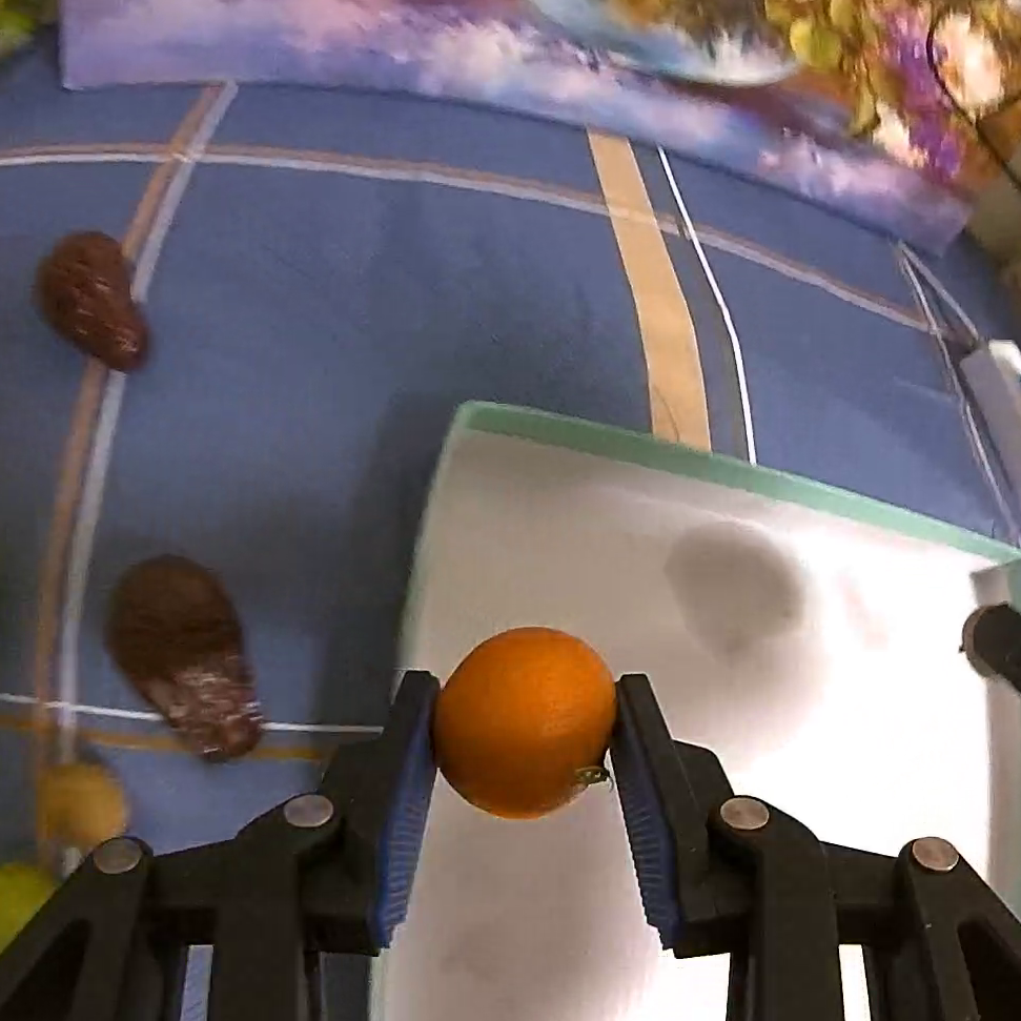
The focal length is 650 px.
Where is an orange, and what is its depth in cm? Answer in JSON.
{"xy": [521, 721], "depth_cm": 9.6}
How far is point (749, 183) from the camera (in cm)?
33.4
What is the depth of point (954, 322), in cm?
36.5
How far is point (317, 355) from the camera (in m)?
0.206
